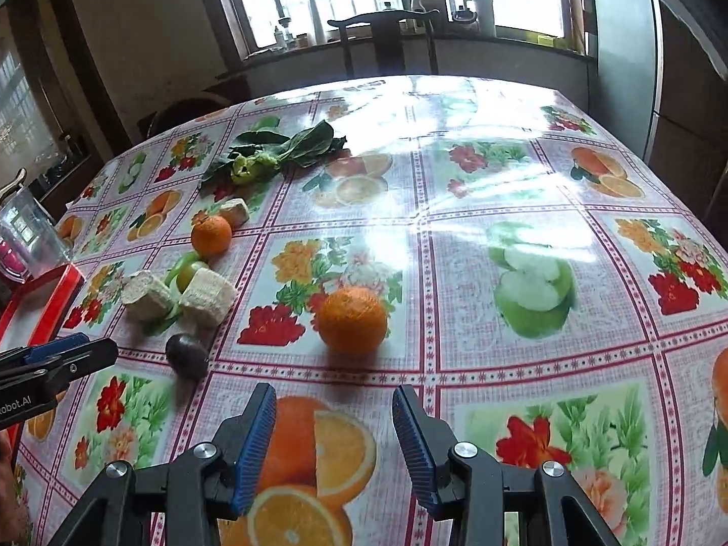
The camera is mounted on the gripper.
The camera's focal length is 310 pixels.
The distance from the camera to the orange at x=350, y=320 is 14 cm.
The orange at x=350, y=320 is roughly 3 cm across.
